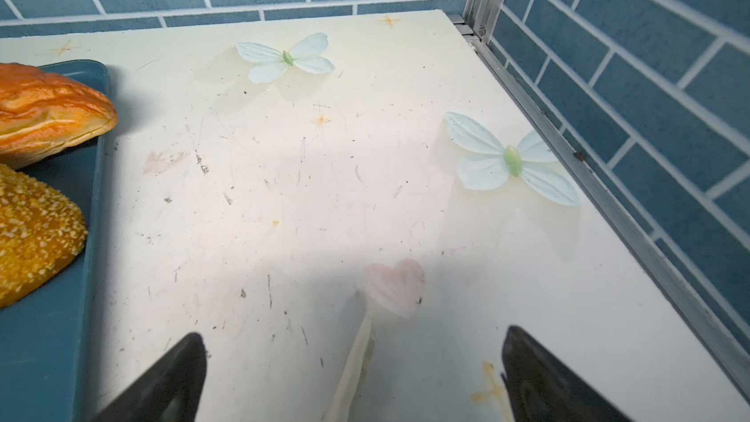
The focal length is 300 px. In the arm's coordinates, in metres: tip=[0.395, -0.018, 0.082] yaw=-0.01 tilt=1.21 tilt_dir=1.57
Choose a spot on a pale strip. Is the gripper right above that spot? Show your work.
Pale strip: at (351, 383)
Spot straight below the gripper: (346, 389)
Error right in the picture: about 0.003 m
Error up in the picture: about 0.002 m
Picture right, in the arm's axes = (cos(yaw), sin(yaw)) = (cos(-0.01), sin(-0.01)) = (1.000, -0.010)
Picture up, in the arm's axes = (-sin(yaw), cos(yaw)) = (0.010, 1.000)
Move = error right * picture right + error up * picture up = 0.003 * (1.000, -0.010) + 0.002 * (0.010, 1.000) = (0.003, 0.002) m
Goal = tip + move = (0.395, -0.018) + (0.003, 0.002) = (0.398, -0.016) m
Length of the move = sqrt(0.003^2 + 0.002^2) = 0.004 m
Lined up (within 0.02 m)? 0.004 < 0.02, so yes
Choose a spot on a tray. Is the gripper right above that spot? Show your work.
Tray: at (7, 355)
Spot straight below the gripper: (346, 389)
Error right in the picture: about -0.169 m
Error up in the picture: about 0.013 m
Picture right, in the arm's axes = (cos(yaw), sin(yaw)) = (cos(-0.01), sin(-0.01)) = (1.000, -0.010)
Picture up, in the arm's axes = (-sin(yaw), cos(yaw)) = (0.010, 1.000)
Move = error right * picture right + error up * picture up = -0.169 * (1.000, -0.010) + 0.013 * (0.010, 1.000) = (-0.169, 0.015) m
Goal = tip + move = (0.395, -0.018) + (-0.169, 0.015) = (0.226, -0.003) m
Length of the move = sqrt((-0.169)^2 + 0.015^2) = 0.170 m
Lined up (within 0.02 m)? 0.170 >= 0.02, so no
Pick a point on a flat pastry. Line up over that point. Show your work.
Flat pastry: at (11, 110)
Spot straight below the gripper: (346, 389)
Error right in the picture: about -0.224 m
Error up in the picture: about 0.141 m
Picture right, in the arm's axes = (cos(yaw), sin(yaw)) = (cos(-0.01), sin(-0.01)) = (1.000, -0.010)
Picture up, in the arm's axes = (-sin(yaw), cos(yaw)) = (0.010, 1.000)
Move = error right * picture right + error up * picture up = -0.224 * (1.000, -0.010) + 0.141 * (0.010, 1.000) = (-0.223, 0.143) m
Goal = tip + move = (0.395, -0.018) + (-0.223, 0.143) = (0.172, 0.125) m
Length of the move = sqrt((-0.223)^2 + 0.143^2) = 0.265 m
Lined up before moving (within 0.02 m)? 0.265 >= 0.02, so no
